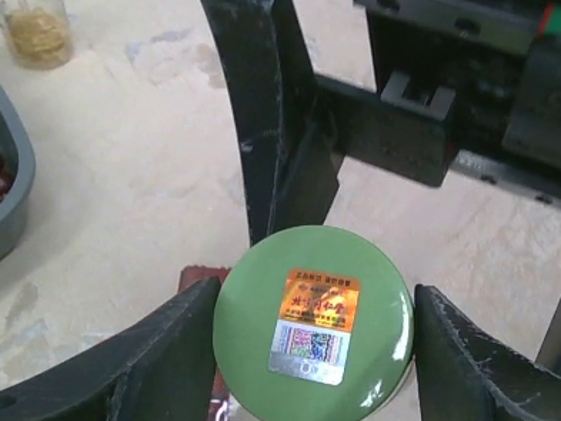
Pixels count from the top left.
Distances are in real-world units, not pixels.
range the spot at pixel (7, 153) to the spot at pixel (441, 126):
33.0 centimeters
range the spot at pixel (301, 107) to the spot at pixel (320, 179):
3.7 centimeters
range the spot at pixel (423, 310) to the spot at pixel (497, 90):
6.9 centimeters
depth reading for the spot at pixel (300, 207):
18.4 centimeters
